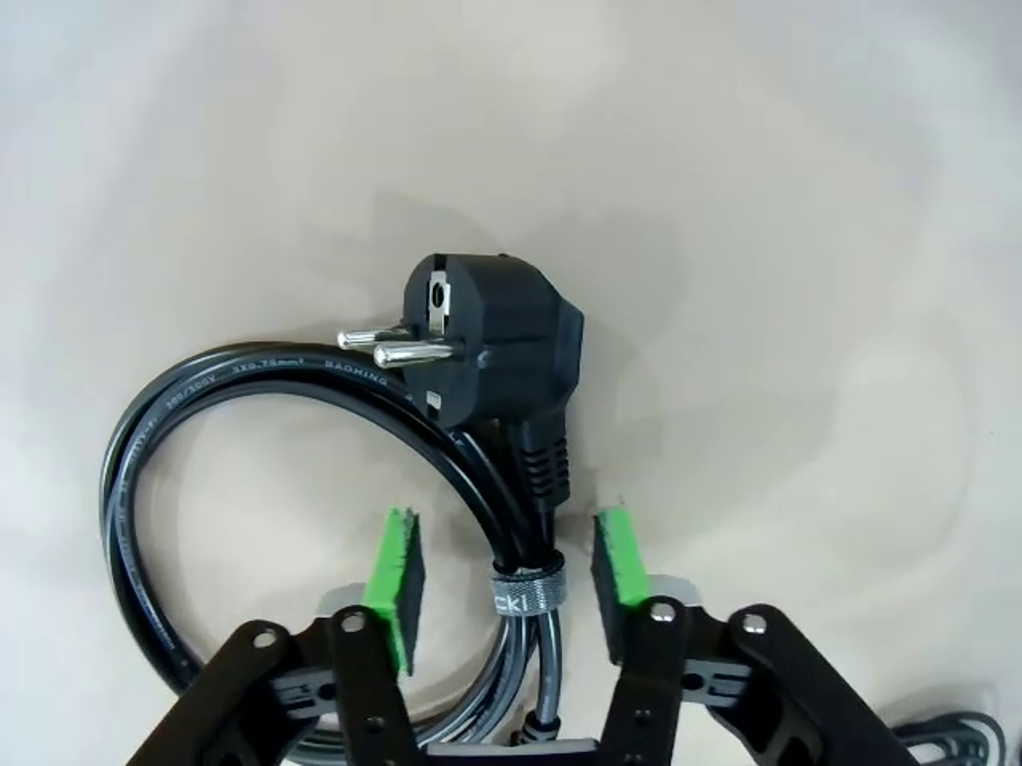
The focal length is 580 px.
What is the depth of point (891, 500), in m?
0.16
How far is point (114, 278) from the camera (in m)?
0.14
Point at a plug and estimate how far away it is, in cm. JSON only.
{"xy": [484, 343], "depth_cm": 11.0}
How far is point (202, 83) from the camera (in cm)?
13.1
